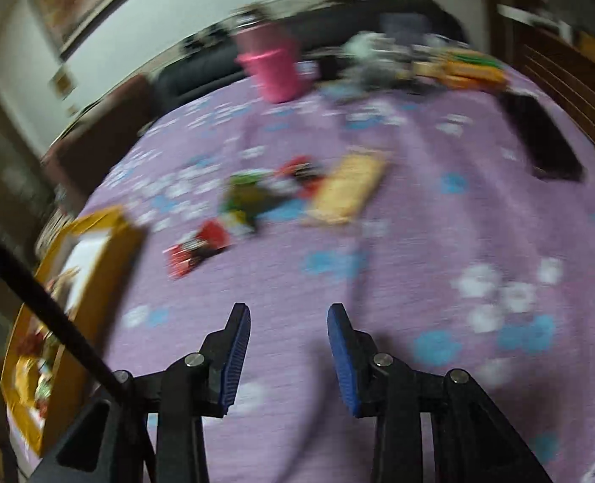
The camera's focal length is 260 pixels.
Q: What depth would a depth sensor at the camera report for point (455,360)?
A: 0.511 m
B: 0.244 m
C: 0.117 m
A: C
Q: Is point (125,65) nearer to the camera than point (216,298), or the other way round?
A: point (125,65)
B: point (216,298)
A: B
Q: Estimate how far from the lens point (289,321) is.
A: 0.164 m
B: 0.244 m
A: A
